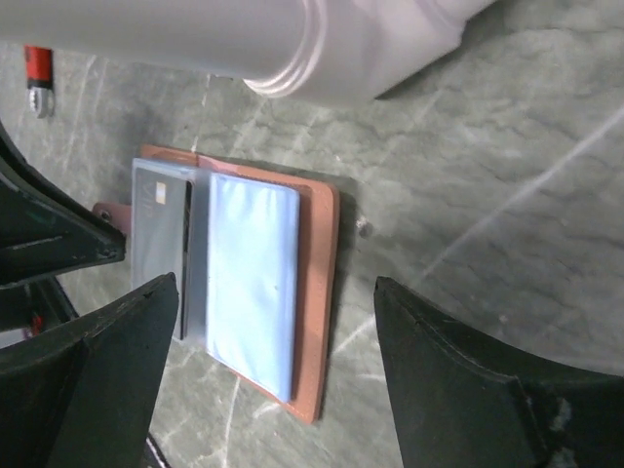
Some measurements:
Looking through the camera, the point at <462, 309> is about 5 in away.
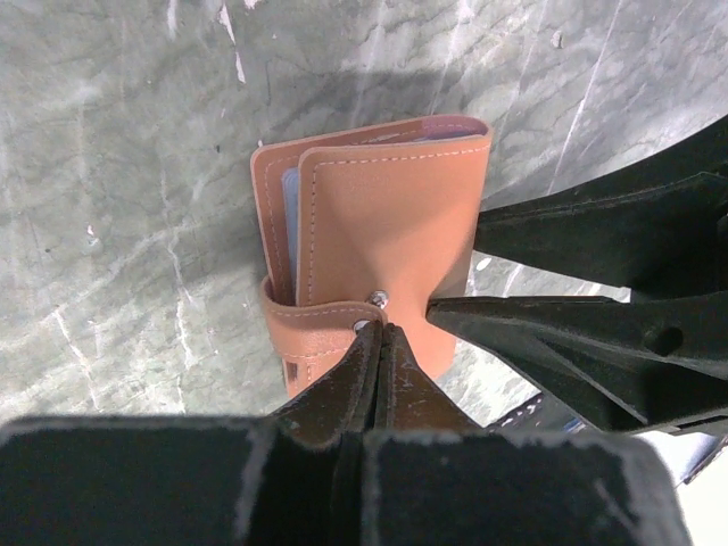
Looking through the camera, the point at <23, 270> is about 5 in away.
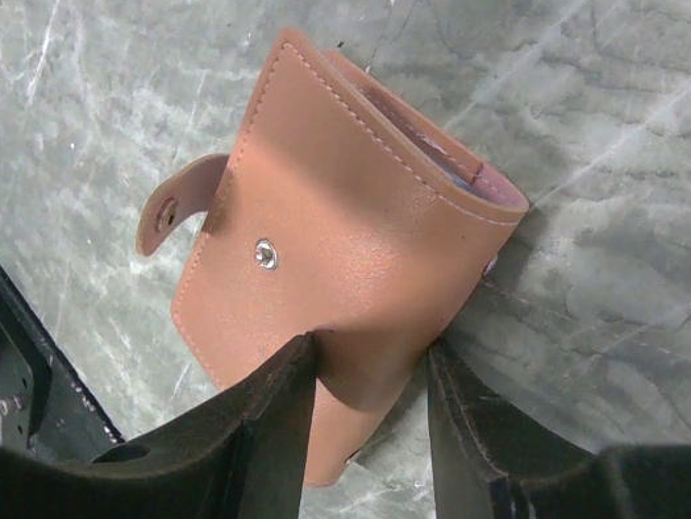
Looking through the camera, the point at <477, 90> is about 5 in away.
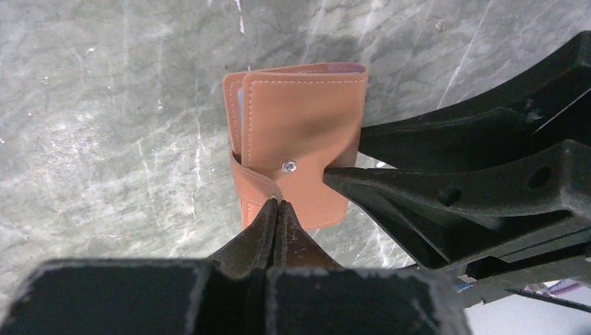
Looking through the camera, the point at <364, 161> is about 10 in away.
